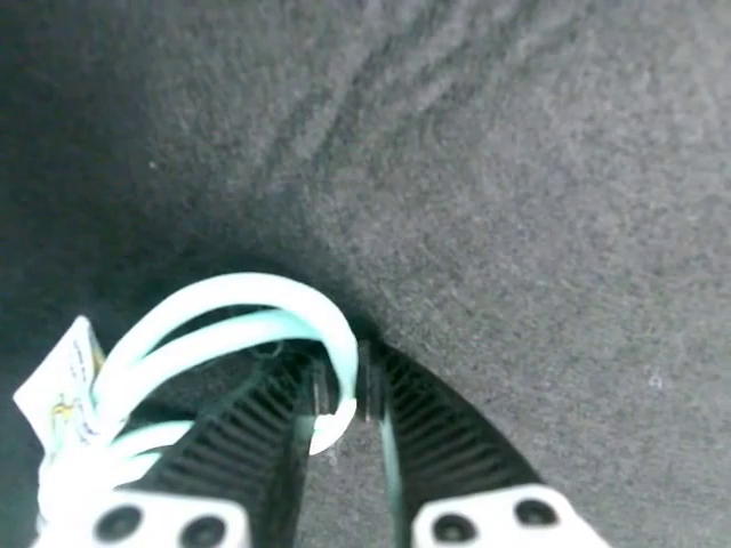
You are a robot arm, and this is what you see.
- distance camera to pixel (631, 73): 11.0 centimetres
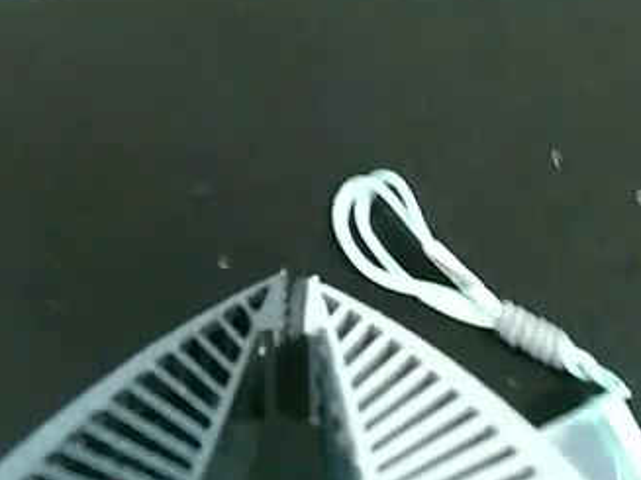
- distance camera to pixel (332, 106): 43.5 centimetres
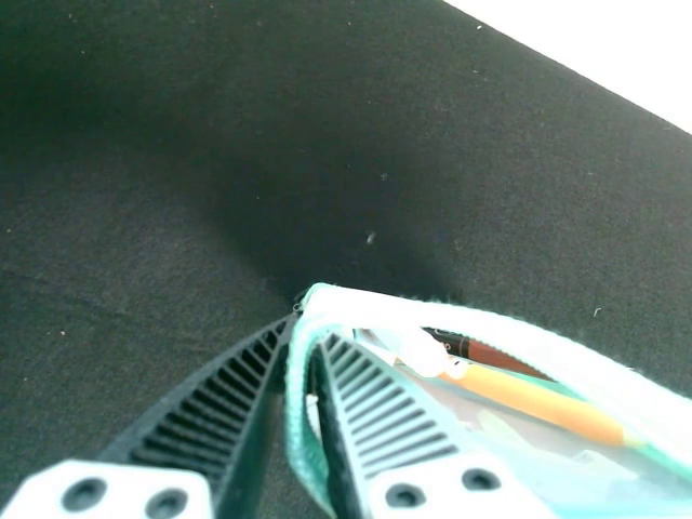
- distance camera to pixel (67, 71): 21.2 centimetres
